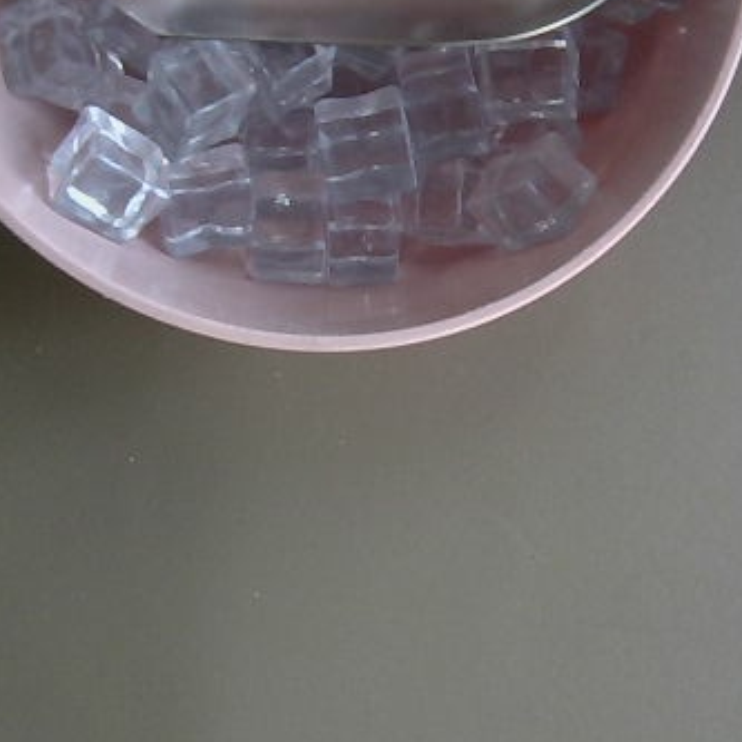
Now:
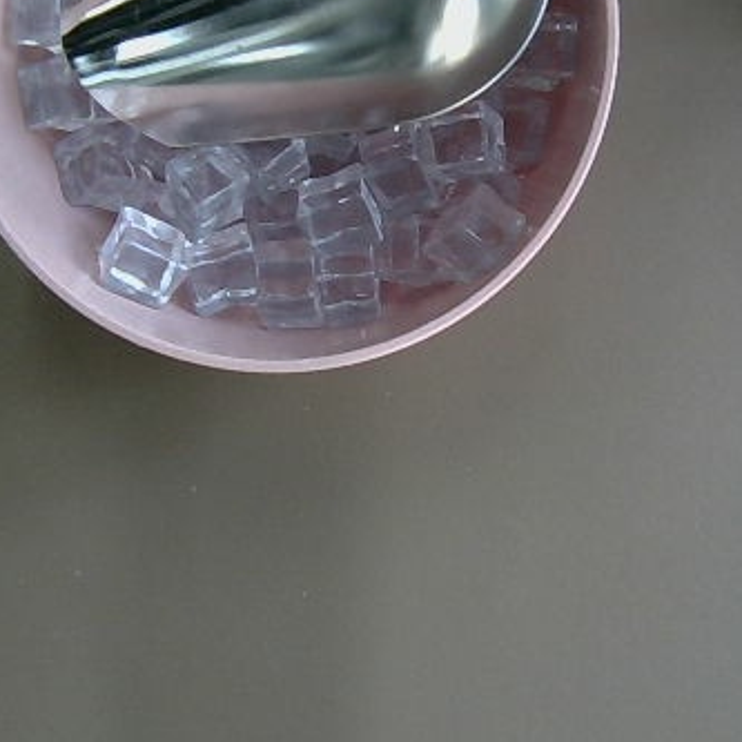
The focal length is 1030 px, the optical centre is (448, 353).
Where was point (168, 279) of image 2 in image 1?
[136, 206]
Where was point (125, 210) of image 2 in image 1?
[90, 110]
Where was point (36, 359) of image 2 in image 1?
out of view
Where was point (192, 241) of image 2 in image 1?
[172, 160]
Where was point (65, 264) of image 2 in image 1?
[2, 169]
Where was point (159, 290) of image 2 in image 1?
[123, 219]
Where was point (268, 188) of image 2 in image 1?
[278, 103]
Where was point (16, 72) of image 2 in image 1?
out of view
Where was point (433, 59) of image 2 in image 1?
out of view
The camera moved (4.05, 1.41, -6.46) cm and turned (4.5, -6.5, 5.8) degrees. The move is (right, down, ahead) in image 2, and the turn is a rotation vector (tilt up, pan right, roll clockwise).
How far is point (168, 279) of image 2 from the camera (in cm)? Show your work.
In image 1: (136, 206)
Lens distortion: small
With the camera's turn undone = (136, 206) rotated by (-4.5, 6.5, -5.8) degrees = (253, 316)
Parallax in x = 253 − 168 = 85 px
Pixels from centre = 253 − 448 = -195 px
Depth = (focal length × move right − pixels from centre × move ahead) ÷ parallax = (1030 × 4.05 − (-195) × (-6.46)) ÷ 85 = (4171.5 − 1259.7) ÷ 85 = 2911.8 ÷ 85 = 34.3 cm
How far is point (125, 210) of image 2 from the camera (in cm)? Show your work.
In image 1: (90, 110)
Lens distortion: small
With the camera's turn undone = (90, 110) rotated by (-4.5, 6.5, -5.8) degrees = (203, 230)
Parallax in x = 203 − 125 = 78 px
Pixels from centre = 203 − 448 = -245 px
Depth = (focal length × move right − pixels from centre × move ahead) ÷ parallax = (1030 × 4.05 − (-245) × (-6.46)) ÷ 78 = (4171.5 − 1582.7) ÷ 78 = 2588.8 ÷ 78 = 33.2 cm
